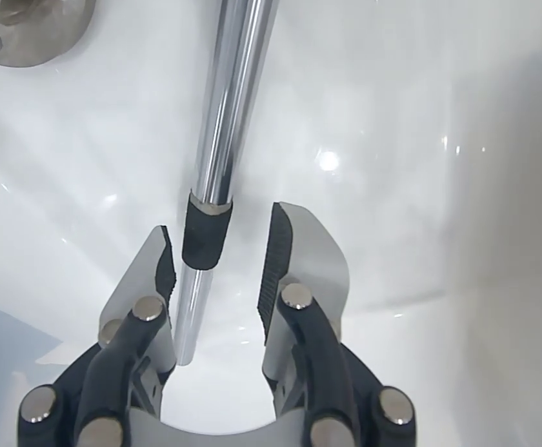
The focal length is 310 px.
The chrome rod at pixel 240,35 lies at roughly 0.084 m from the camera.
The point at 9,291 lies at roughly 0.171 m from the camera.
The point at 231,393 lies at roughly 0.272 m from the camera.
The point at 31,17 lies at roughly 0.079 m from the camera.
The point at 62,386 lies at roughly 0.067 m from the camera.
The point at 395,433 lies at roughly 0.067 m from the camera.
